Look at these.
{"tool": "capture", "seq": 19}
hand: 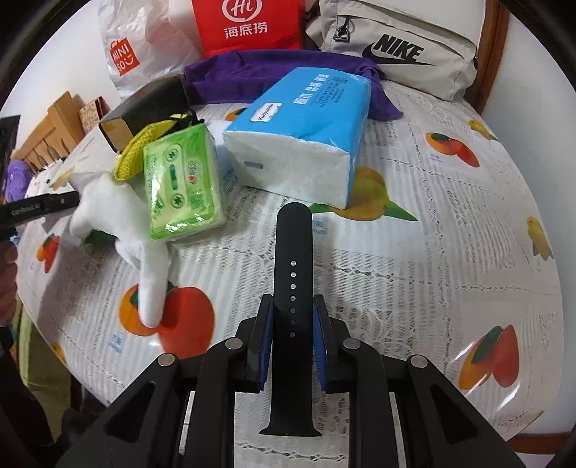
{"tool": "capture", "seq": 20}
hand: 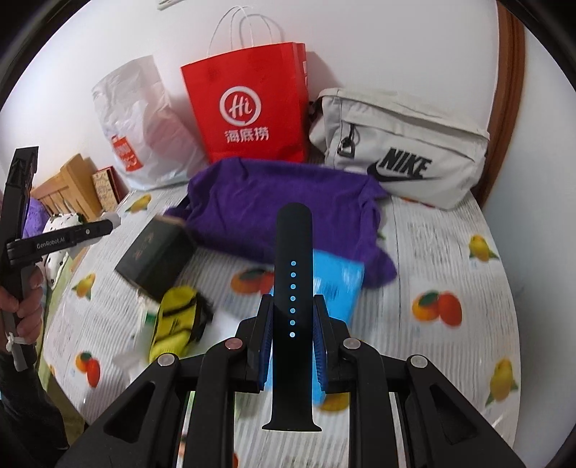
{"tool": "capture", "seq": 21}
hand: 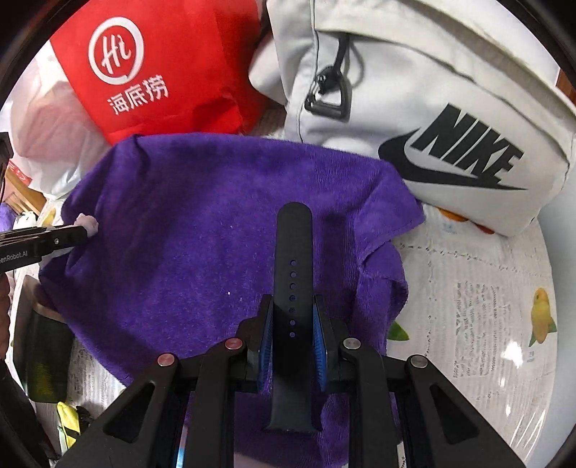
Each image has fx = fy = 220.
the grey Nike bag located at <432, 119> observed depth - 10 cm
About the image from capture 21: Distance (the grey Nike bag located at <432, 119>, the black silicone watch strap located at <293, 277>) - 13 cm
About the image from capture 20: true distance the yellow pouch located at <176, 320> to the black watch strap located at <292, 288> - 20 cm
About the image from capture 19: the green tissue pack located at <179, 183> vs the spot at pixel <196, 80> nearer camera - the green tissue pack located at <179, 183>
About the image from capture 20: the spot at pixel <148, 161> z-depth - 39 cm
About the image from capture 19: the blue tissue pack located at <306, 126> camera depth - 12 cm
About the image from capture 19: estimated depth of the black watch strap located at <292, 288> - 11 cm
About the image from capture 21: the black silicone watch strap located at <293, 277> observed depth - 12 cm
